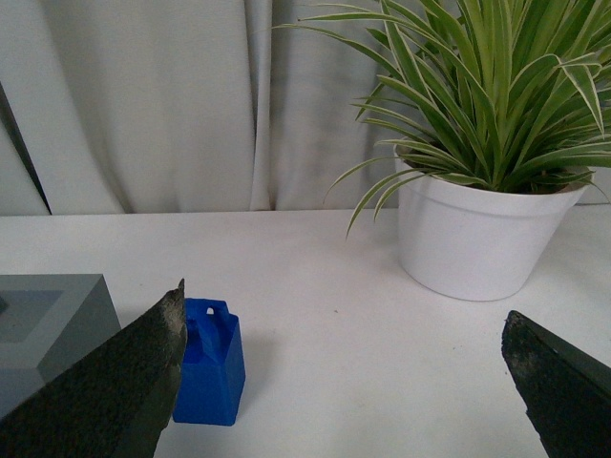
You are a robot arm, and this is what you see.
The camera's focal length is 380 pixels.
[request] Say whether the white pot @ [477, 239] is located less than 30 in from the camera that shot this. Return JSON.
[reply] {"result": true}
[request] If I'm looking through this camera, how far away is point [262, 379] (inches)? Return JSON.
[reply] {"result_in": 12.4}
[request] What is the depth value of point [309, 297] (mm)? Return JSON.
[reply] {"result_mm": 409}
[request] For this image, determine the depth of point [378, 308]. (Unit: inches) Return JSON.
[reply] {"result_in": 15.5}
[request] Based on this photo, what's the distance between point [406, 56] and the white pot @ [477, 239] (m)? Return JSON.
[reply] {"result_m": 0.178}
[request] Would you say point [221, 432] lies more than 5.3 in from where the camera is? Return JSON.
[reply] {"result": true}
